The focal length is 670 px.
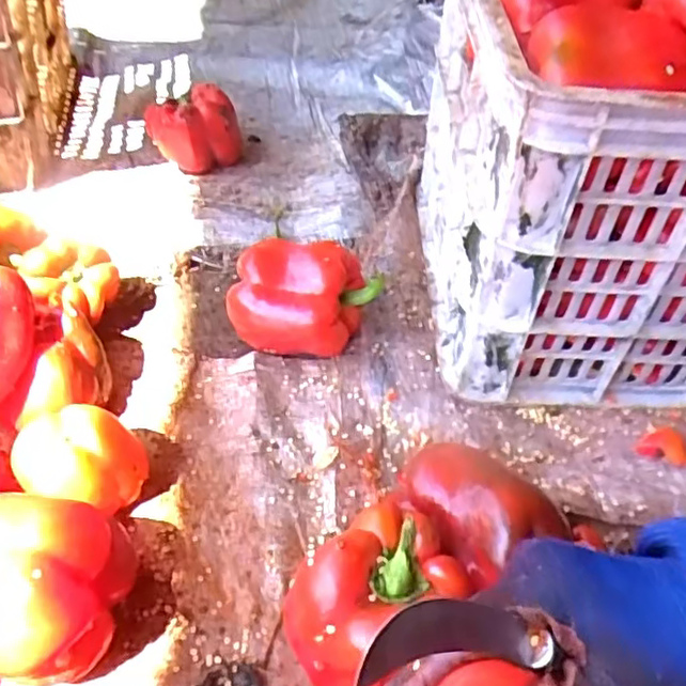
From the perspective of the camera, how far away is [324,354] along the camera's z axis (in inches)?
23.25

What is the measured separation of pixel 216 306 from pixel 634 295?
38.1cm

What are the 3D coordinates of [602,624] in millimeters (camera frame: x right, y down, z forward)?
(93, 101, 242)

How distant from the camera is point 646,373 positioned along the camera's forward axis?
1.842 feet

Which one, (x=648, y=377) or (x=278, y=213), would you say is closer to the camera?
(x=648, y=377)

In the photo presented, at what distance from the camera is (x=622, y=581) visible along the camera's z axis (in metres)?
0.250

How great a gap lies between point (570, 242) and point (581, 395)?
6.99 inches

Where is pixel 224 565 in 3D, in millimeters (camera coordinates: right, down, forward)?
(-83, 157, 475)

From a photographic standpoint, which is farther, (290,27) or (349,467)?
(290,27)

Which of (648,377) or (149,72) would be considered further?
(149,72)

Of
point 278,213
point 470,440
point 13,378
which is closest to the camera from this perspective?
point 13,378

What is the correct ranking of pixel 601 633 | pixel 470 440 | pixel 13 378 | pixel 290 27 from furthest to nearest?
1. pixel 290 27
2. pixel 470 440
3. pixel 13 378
4. pixel 601 633

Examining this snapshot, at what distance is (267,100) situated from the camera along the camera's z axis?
964 millimetres

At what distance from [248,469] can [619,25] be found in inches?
15.59

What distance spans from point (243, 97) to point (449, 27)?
0.441m

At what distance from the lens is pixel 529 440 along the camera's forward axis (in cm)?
55.7

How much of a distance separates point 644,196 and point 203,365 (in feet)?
1.246

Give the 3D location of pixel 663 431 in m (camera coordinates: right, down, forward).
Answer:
(0.262, 0.072, 0.552)

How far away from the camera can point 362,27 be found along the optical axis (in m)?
1.140

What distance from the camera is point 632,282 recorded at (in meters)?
0.484

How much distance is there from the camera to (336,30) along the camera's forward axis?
1124 mm

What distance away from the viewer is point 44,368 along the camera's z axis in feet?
1.644

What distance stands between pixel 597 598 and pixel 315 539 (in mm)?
275
